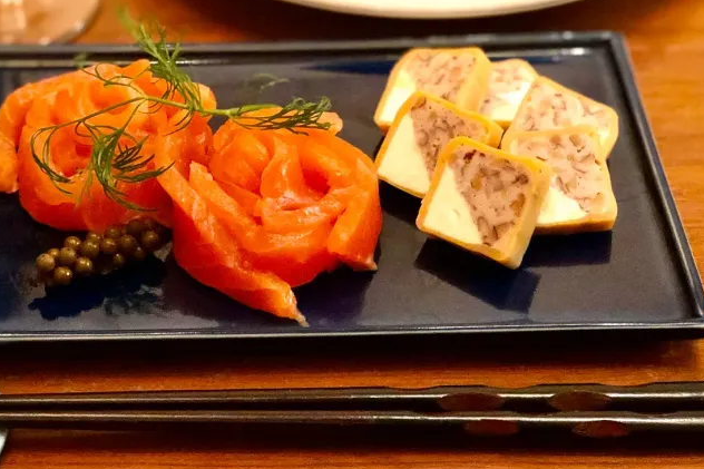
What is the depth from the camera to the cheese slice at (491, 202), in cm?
35.1
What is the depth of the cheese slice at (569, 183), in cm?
36.2
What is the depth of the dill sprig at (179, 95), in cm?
36.6
